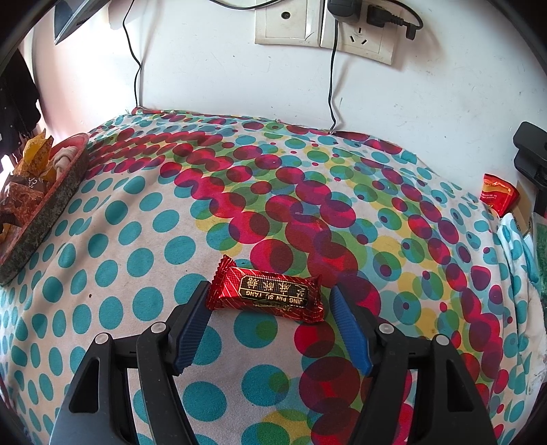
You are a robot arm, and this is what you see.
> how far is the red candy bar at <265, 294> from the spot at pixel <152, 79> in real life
Straight-line distance, the spot at pixel <152, 79> to the red candy bar at <265, 294>: 43.5 centimetres.
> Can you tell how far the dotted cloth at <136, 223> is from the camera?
Along the camera's viewing axis, the dotted cloth at <136, 223> is 15.4 centimetres out.
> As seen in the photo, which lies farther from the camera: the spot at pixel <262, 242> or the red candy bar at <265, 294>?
As for the spot at pixel <262, 242> and the red candy bar at <265, 294>, the farther away is the spot at pixel <262, 242>.
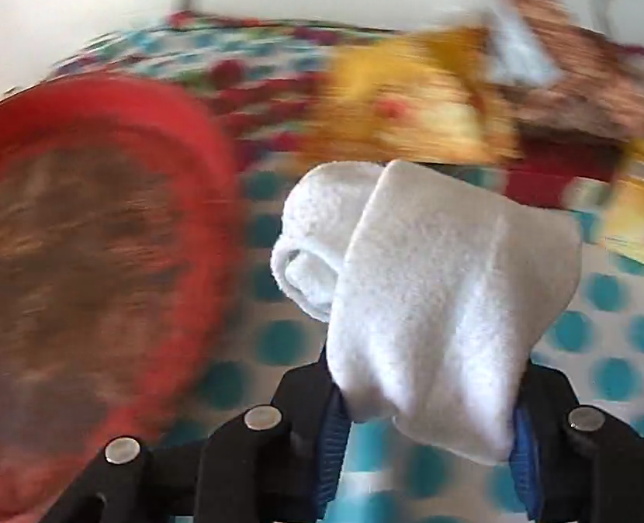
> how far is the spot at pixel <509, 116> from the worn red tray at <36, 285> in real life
Straight-line distance, the worn red tray at <36, 285> to the spot at pixel <509, 116>: 29.0 centimetres.
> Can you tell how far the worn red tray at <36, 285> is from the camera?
Along the camera's viewing axis, the worn red tray at <36, 285> is 25.3 centimetres out.
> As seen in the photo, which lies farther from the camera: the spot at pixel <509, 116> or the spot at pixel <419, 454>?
As for the spot at pixel <509, 116> and the spot at pixel <419, 454>, the farther away is the spot at pixel <509, 116>.
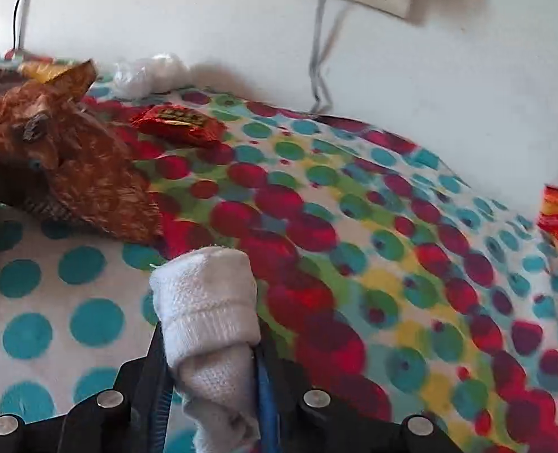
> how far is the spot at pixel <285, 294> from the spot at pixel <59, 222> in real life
Straight-line distance, the spot at pixel <59, 222> to the spot at pixel <285, 294>: 12.6 centimetres.
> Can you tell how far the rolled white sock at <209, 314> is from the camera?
Along the camera's viewing axis, the rolled white sock at <209, 314> is 9.5 centimetres out.
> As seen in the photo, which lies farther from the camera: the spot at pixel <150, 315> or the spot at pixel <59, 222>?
As for the spot at pixel <150, 315> and the spot at pixel <59, 222>, the farther away is the spot at pixel <59, 222>.
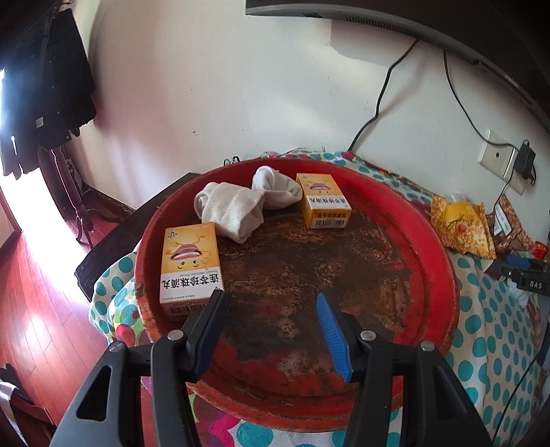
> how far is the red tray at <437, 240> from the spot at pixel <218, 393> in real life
Straight-line distance, the spot at pixel <218, 393> to the red tray at <437, 240>: 25.7 centimetres.
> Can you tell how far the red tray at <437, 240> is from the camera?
Along the camera's viewing axis, the red tray at <437, 240> is 19.1 centimetres out.
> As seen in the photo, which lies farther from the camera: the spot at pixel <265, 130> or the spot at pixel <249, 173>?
As for the spot at pixel <265, 130> and the spot at pixel <249, 173>, the farther away is the spot at pixel <265, 130>.
